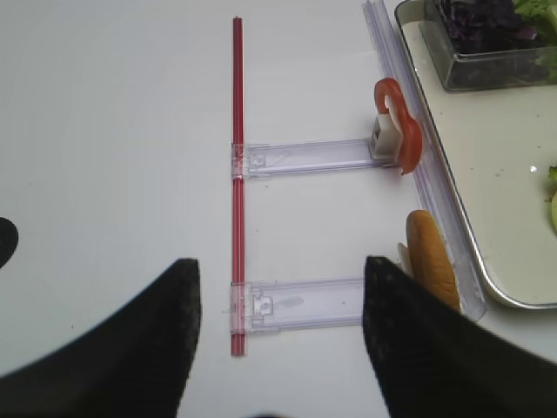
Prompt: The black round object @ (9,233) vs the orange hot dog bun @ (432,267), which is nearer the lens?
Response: The orange hot dog bun.

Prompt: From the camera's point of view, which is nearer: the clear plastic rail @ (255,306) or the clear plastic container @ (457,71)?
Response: The clear plastic rail.

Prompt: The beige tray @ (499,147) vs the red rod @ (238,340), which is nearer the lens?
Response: The red rod.

